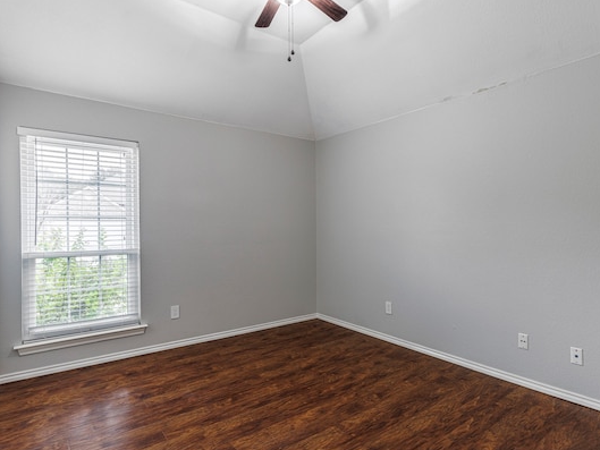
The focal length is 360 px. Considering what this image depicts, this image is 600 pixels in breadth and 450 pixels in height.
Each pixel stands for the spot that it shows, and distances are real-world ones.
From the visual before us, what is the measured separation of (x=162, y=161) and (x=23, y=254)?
4.51 feet

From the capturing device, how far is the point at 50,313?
10.1 feet

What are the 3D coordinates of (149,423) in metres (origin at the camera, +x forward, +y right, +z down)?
(2.28, -0.94, 1.24)

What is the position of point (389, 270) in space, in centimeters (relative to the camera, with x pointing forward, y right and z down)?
(377, 94, 47)

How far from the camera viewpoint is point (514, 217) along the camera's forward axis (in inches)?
110

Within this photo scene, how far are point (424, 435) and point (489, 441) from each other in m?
0.35

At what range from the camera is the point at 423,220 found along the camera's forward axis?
3.44m

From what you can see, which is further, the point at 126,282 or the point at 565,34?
the point at 126,282

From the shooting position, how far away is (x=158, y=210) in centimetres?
356

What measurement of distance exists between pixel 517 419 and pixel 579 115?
2.04 metres

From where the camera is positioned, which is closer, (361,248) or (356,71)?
(356,71)

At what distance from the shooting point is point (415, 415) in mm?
2301

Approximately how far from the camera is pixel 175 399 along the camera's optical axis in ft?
8.46

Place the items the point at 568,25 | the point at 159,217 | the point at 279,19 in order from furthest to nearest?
the point at 159,217
the point at 279,19
the point at 568,25

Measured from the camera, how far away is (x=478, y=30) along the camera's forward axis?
2.59m

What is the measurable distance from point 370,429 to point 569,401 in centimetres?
146

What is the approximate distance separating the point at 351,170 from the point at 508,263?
1.96 metres

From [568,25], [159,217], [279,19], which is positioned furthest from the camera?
[159,217]

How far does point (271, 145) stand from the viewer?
14.2 feet

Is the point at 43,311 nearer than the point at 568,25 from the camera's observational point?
No

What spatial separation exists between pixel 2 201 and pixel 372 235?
3274mm

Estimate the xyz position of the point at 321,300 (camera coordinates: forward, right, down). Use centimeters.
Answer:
(465, 28, 97)

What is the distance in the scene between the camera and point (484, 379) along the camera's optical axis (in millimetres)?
2831
